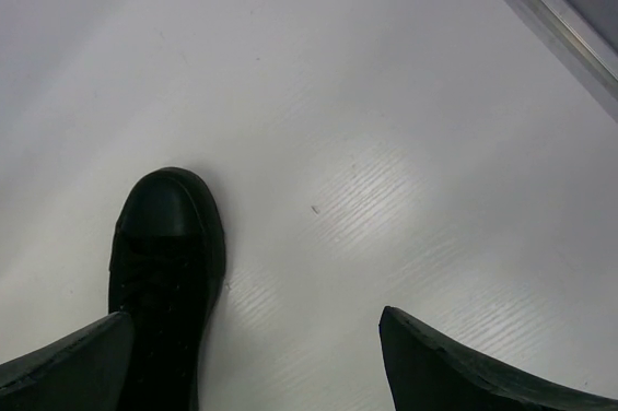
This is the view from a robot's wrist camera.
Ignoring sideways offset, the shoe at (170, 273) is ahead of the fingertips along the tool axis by 11.4 cm.
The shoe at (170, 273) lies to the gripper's left.
